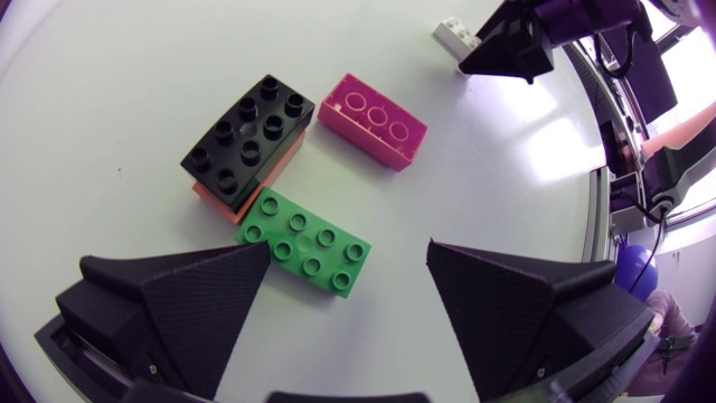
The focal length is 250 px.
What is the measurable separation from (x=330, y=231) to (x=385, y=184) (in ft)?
0.18

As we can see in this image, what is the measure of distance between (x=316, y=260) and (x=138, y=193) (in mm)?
117

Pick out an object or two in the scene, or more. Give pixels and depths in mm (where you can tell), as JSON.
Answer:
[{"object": "black brick", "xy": [248, 138], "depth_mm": 106}, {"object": "green brick", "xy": [304, 240], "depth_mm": 121}, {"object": "orange brick", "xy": [214, 199]}, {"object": "pink brick", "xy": [371, 120], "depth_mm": 155}]

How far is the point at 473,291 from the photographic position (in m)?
0.07

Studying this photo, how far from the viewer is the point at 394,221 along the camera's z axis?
0.517 ft

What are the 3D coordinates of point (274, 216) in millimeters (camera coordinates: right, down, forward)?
(-35, 17, 120)

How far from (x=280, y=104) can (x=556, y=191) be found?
30.3 centimetres

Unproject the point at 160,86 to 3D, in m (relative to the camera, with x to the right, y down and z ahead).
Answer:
(-0.133, -0.068, 0.137)

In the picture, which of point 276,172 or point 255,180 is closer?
point 255,180

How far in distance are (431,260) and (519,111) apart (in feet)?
0.78

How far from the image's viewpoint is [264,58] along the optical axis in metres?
0.16

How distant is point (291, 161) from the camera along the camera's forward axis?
0.492 ft

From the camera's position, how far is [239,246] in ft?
0.29

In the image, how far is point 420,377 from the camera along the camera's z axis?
0.13 meters

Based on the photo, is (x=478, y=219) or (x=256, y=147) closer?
(x=256, y=147)

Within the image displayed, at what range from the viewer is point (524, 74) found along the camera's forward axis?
143 millimetres

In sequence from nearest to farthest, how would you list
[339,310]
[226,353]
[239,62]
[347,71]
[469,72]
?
[226,353] → [339,310] → [239,62] → [347,71] → [469,72]

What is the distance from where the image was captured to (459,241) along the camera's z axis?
0.17m
